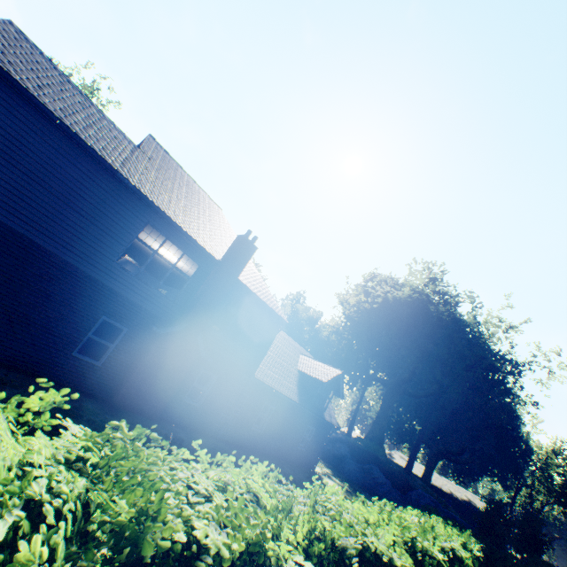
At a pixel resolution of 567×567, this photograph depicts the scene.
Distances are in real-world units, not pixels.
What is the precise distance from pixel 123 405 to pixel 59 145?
30.0 feet

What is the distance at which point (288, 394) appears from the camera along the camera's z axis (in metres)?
17.5

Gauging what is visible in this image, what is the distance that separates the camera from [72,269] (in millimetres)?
9555

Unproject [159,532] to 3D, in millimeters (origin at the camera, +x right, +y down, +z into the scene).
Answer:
(-957, 1924, 2195)

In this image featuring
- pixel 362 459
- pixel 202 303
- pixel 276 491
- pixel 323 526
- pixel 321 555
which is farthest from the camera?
pixel 362 459

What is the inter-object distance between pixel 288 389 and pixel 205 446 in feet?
23.1

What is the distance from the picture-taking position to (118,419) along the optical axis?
9.55 m

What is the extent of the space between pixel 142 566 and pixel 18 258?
9887 mm

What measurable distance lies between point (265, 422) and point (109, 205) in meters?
13.8

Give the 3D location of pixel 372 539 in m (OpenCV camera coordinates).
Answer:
(1.41, 4.05, 4.49)

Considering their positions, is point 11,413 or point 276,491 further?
point 276,491

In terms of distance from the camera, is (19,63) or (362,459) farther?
(362,459)

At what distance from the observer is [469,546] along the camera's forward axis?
11766 mm

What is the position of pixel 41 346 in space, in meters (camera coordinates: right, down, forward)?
(-7.90, 2.07, 9.24)

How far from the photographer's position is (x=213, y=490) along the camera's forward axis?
3594mm

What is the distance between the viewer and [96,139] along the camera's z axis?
9867mm

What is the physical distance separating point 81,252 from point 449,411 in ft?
185

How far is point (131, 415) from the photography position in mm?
10430

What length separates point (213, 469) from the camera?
4.37 metres

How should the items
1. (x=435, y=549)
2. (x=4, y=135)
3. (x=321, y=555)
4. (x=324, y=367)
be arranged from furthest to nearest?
1. (x=324, y=367)
2. (x=4, y=135)
3. (x=435, y=549)
4. (x=321, y=555)

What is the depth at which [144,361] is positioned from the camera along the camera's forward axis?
11.0 m

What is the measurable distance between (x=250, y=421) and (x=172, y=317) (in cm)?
783

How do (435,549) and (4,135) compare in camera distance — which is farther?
(4,135)
